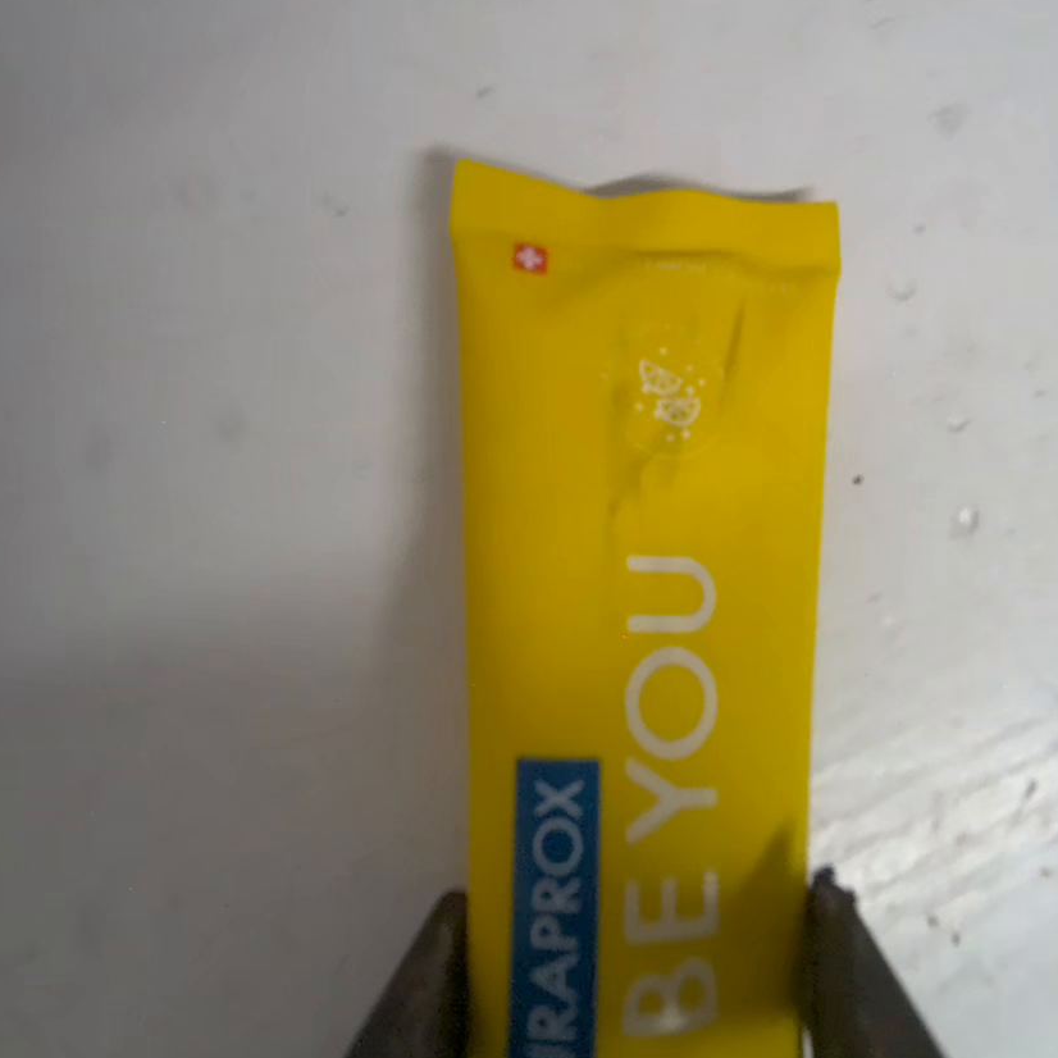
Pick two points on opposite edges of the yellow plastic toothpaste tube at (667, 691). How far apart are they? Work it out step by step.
True size ≈ 3.5 cm
Edges: (470, 691), (811, 691)
Size in the image = 811 − 470 = 341 px
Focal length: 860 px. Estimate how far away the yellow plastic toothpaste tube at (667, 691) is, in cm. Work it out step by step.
Depth = focal length × true size / size in the image = 860 × 3.5 / 341 = 8.8 cm
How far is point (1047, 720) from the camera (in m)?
0.103
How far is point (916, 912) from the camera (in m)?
0.101
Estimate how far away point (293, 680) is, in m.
0.093
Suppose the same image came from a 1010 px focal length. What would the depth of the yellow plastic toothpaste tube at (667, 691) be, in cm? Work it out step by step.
Depth = focal length × true size / size in the image = 1010 × 3.5 / 341 = 10.4 cm
